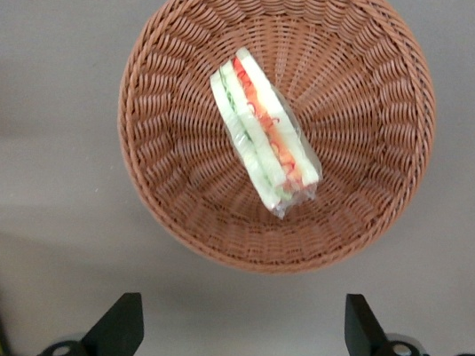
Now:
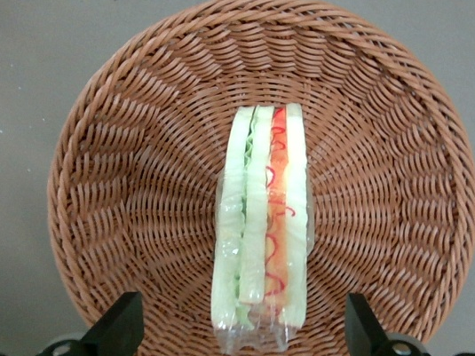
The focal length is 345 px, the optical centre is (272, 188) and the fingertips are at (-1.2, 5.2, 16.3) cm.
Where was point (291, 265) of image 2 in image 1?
[291, 149]
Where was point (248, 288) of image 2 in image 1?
[275, 178]
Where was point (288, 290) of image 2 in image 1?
[297, 164]
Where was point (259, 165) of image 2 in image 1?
[242, 105]
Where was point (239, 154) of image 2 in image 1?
[227, 107]
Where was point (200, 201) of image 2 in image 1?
[223, 138]
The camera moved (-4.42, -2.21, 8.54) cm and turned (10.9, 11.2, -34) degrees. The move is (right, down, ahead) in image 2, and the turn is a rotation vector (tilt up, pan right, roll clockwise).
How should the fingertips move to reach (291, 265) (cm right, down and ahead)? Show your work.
Same point in image 1: (291, 149)
Lens distortion: small
With the camera's turn undone = (291, 149) rotated by (-10.9, -11.2, 34) degrees = (227, 209)
Disparity in x = 227 − 291 = -64 px
Pixels from centre = 227 − 272 = -45 px
Depth = (focal length × move right − pixels from centre × move ahead) / disparity = (345 × (-4.42) − (-45) × 8.54) / (-64) = (-1524.9 − (-384.3)) / (-64) = -1140.6 / (-64) = 17.8 cm
Right of the camera = (x − centre x) × depth / focal length = (291 − 272) × 17.8 / 345 = 1.0 cm
Down from the camera = (y − centre y) × depth / focal length = (265 − 188) × 17.8 / 345 = 4.0 cm
From the fingertips = (right, down, depth) − fingertips = (1.0, 4.0, 17.8) − (-1.2, 5.2, 16.3) = (2.2, -1.2, 1.5) cm
Is that point where the fingertips would close? no
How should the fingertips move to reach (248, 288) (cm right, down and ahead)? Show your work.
Same point in image 1: (275, 178)
Lens distortion: small
With the camera's turn undone = (275, 178) rotated by (-10.9, -11.2, 34) degrees = (196, 224)
Disparity in y = 224 − 288 = -64 px
Pixels from centre = 224 − 188 = 36 px
Depth = (focal length × move down − pixels from centre × move ahead) / disparity = (345 × (-2.21) − 36 × 8.54) / (-64) = (-762.45 − 307.44) / (-64) = -1069.89 / (-64) = 16.7 cm
Right of the camera = (x − centre x) × depth / focal length = (248 − 272) × 16.7 / 345 = -1.2 cm
Down from the camera = (y − centre y) × depth / focal length = (288 − 188) × 16.7 / 345 = 4.8 cm
From the fingertips = (right, down, depth) − fingertips = (-1.2, 4.8, 16.7) − (-1.2, 5.2, 16.3) = (0.0, -0.4, 0.4) cm
Is that point where the fingertips would close? yes
